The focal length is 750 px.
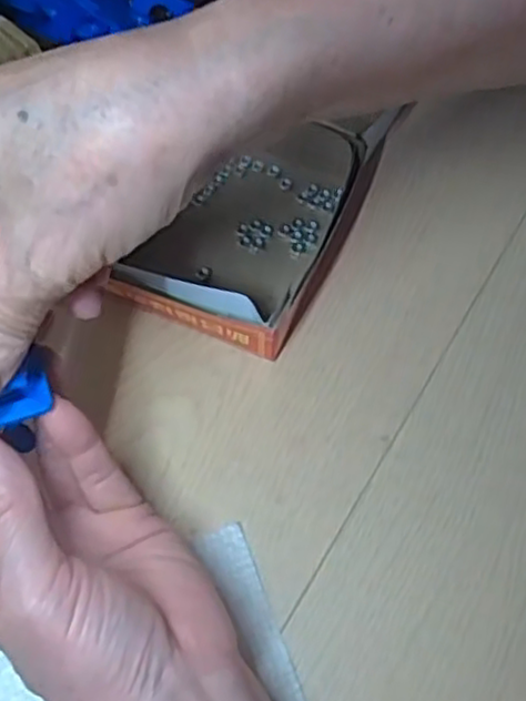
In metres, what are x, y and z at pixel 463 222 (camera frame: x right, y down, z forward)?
(0.107, -0.068, 0.402)

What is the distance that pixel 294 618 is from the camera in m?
0.324

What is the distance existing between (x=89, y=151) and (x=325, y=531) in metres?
0.207

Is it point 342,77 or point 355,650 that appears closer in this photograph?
point 342,77

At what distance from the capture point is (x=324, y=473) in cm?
34.7

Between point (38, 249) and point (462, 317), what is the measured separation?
236 millimetres

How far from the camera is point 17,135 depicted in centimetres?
20.2

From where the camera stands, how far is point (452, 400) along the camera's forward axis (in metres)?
0.366

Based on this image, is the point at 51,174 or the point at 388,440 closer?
the point at 51,174

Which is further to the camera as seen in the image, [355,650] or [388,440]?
[388,440]

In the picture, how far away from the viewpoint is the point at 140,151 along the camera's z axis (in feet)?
0.657

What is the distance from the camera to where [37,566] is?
0.247 meters

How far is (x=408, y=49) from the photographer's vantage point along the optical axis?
22.7 cm

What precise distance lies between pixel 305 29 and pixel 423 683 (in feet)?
0.846

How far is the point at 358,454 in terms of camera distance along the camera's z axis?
0.352 m

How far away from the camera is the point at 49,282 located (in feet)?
0.724

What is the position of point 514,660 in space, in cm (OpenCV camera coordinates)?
(10.7, 13.2, 31.7)

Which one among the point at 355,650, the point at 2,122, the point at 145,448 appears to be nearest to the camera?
the point at 2,122

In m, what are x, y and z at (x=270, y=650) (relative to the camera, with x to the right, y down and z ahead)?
(0.003, 0.128, 0.318)

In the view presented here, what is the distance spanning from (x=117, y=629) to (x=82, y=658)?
1.4 centimetres

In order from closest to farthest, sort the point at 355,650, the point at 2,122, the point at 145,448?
the point at 2,122 < the point at 355,650 < the point at 145,448
